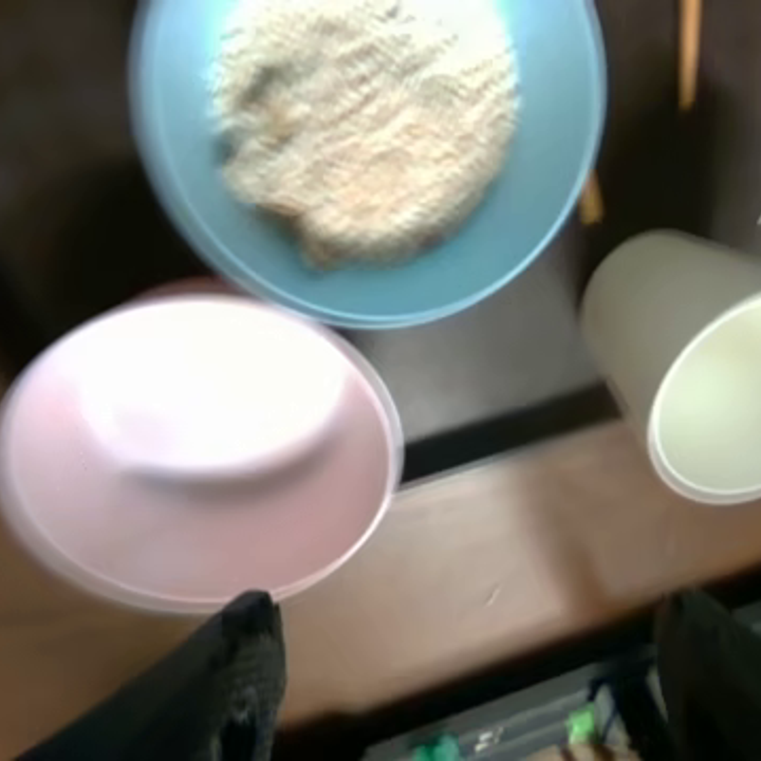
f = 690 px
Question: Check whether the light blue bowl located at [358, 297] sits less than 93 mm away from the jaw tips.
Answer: No.

